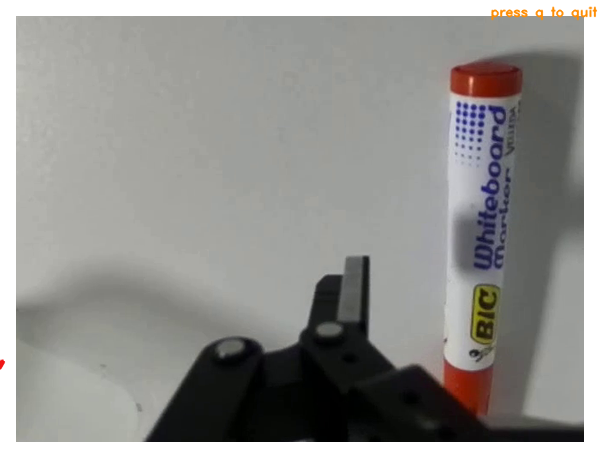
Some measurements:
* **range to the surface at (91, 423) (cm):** 27.1
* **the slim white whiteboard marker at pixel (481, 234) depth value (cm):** 18.7
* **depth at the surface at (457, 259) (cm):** 19.3
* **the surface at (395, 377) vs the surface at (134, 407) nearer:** surface at (395, 377)
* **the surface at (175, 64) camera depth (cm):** 19.9
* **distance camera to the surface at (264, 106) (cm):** 20.0
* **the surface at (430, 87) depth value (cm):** 18.7
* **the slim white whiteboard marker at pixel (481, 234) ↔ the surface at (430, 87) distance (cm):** 4.8
